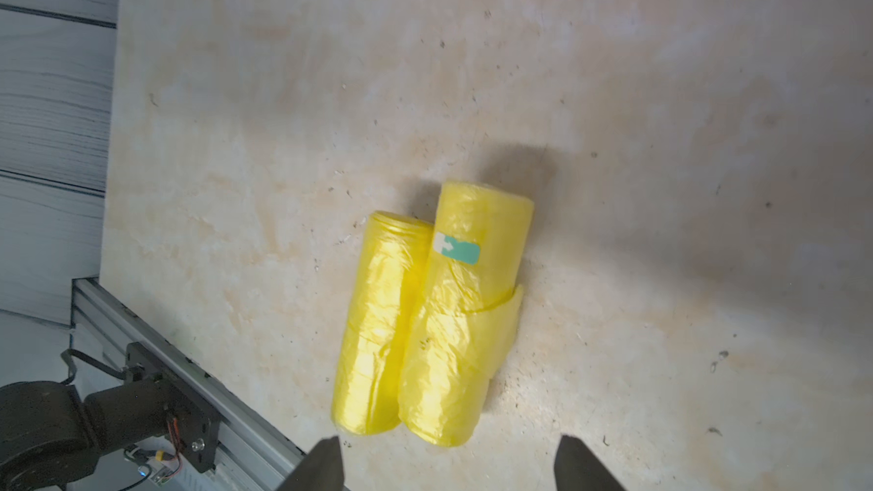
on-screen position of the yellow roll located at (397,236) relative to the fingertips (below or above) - above
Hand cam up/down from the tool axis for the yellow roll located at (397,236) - up
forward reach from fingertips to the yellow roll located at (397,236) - 114 millimeters
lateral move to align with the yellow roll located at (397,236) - left: 33 millimeters
